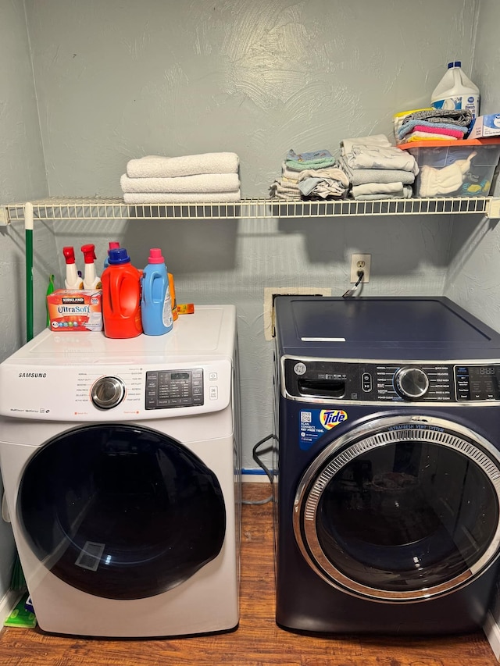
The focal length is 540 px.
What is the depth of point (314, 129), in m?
1.990
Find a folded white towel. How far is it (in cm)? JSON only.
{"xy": [182, 183], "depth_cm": 174.3}
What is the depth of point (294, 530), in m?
1.596
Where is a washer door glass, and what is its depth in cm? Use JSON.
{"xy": [120, 511], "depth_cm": 161.1}
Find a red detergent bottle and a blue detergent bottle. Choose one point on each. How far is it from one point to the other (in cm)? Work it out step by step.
Red detergent bottle: at (121, 297), depth ≈ 170.9 cm
Blue detergent bottle: at (155, 296), depth ≈ 171.3 cm
Gap across the image ≈ 10.8 cm
Depth gap = 171.3 - 170.9 = 0.4 cm
Total distance = √(gap across the image² + depth gap²) = √(10.8² + 0.4²) = 10.8 cm
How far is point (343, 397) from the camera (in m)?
1.492
